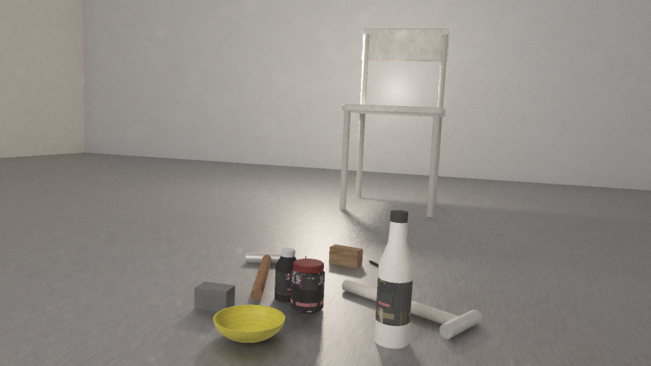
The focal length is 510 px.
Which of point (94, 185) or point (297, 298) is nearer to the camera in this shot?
point (297, 298)

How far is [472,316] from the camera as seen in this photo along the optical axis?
3.160 feet

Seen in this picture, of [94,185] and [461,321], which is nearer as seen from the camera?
[461,321]

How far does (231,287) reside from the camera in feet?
3.33

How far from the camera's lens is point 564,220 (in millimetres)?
2217

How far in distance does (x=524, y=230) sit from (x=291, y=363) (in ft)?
4.64

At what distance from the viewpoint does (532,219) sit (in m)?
2.20

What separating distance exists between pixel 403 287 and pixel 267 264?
482 millimetres

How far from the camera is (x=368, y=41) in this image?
2.52m

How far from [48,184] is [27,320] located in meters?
1.91

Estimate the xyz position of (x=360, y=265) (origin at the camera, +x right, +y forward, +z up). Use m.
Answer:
(0.094, 1.356, -0.220)

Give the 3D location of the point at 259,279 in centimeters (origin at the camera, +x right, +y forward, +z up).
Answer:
(-14.6, 112.6, -21.3)

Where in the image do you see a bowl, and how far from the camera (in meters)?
[248, 322], 0.927 meters

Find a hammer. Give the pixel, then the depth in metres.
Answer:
(425, 311), 0.993 metres

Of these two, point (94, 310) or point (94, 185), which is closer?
point (94, 310)

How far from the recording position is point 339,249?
135.2 cm

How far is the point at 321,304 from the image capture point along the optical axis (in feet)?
3.32

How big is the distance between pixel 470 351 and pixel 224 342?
0.42m

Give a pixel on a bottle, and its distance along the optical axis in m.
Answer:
[394, 287], 0.851 m

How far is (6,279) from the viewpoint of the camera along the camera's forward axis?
3.698ft
